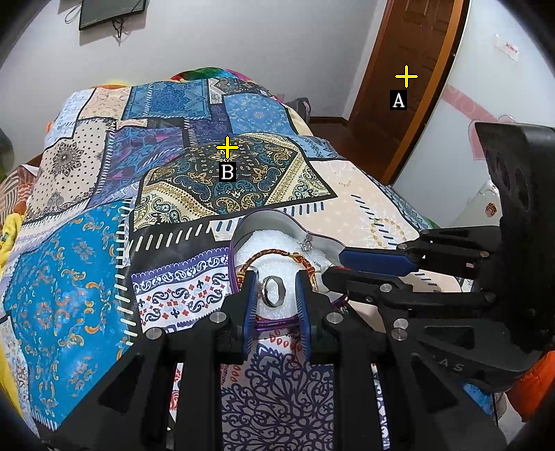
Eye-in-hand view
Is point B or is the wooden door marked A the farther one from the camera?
wooden door marked A

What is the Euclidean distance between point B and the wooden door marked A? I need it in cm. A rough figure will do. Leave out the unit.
186

